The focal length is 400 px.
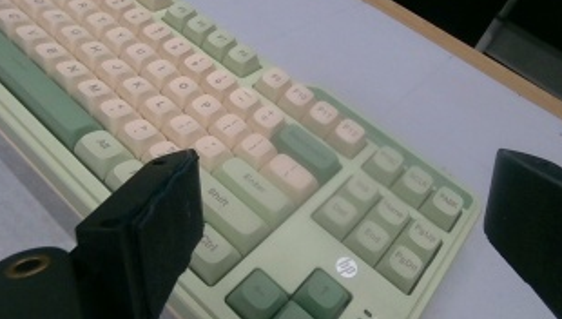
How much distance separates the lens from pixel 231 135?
20.9 centimetres

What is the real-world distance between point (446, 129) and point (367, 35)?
13.8 cm

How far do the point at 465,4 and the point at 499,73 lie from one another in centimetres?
130.8

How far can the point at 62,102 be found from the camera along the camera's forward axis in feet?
0.662

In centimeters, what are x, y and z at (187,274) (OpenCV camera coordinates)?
(-3.7, 4.6, 16.2)

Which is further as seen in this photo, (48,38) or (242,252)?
(48,38)

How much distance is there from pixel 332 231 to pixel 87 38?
0.588ft

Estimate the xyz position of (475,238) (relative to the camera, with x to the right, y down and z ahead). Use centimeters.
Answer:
(12.4, 5.0, 24.0)

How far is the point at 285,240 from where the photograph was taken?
18.0cm

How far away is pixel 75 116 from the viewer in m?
0.197

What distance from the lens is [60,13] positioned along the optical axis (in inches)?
9.74

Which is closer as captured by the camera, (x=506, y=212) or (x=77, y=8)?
(x=506, y=212)

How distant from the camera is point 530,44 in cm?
140.4

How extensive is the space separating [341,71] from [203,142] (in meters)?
0.175

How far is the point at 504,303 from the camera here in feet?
0.697

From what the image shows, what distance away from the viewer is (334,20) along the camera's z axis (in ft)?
1.303

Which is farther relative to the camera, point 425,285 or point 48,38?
point 48,38
